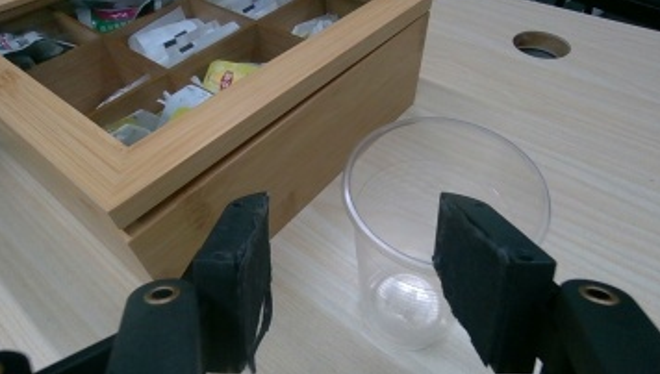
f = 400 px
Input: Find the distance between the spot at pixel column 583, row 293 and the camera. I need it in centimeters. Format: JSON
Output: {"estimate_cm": 6.7}
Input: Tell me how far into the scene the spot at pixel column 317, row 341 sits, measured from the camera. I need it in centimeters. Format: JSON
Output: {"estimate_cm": 19.7}
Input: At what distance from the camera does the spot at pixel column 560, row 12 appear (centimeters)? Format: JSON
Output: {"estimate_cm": 42.2}
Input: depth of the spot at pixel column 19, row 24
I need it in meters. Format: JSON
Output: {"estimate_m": 0.264}
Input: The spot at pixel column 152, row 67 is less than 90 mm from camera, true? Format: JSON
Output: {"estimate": false}
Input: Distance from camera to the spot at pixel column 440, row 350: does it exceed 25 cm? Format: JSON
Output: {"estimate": false}
